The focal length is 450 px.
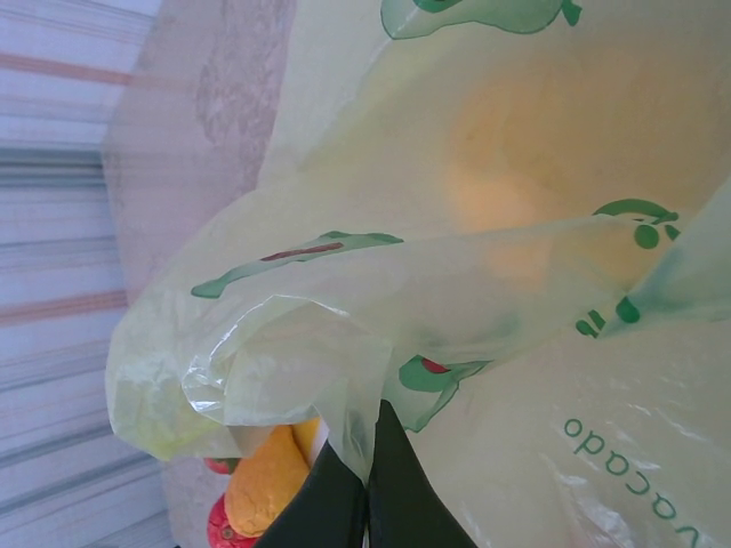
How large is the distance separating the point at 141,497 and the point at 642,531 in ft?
2.86

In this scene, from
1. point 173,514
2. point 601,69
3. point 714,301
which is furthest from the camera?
point 173,514

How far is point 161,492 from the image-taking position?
2.713 feet

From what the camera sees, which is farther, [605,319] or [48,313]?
[48,313]

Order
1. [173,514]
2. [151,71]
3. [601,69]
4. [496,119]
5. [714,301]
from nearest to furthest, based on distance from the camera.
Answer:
[714,301]
[601,69]
[496,119]
[151,71]
[173,514]

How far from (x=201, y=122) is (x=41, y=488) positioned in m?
0.67

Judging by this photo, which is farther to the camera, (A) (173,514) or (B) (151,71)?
(A) (173,514)

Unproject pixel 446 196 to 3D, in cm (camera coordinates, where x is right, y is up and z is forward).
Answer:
(4.2, 3.8, 23.0)

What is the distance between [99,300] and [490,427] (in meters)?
0.81

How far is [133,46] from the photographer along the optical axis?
555 millimetres

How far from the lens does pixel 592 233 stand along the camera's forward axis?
170 millimetres

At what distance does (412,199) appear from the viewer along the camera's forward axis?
9.67 inches

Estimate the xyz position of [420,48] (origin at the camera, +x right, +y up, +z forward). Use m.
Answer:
(0.029, 0.113, 0.227)

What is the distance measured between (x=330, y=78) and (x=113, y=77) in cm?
47.7

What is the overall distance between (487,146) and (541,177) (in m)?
0.03

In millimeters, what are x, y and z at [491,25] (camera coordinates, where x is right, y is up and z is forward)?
(57, 108, 196)

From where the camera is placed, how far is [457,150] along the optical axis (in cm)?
22.2

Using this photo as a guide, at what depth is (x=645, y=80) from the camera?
15.6 centimetres

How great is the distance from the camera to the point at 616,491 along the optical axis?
180mm

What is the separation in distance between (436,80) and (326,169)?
0.10 metres

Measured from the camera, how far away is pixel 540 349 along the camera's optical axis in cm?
19.9

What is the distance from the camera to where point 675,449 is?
0.16m
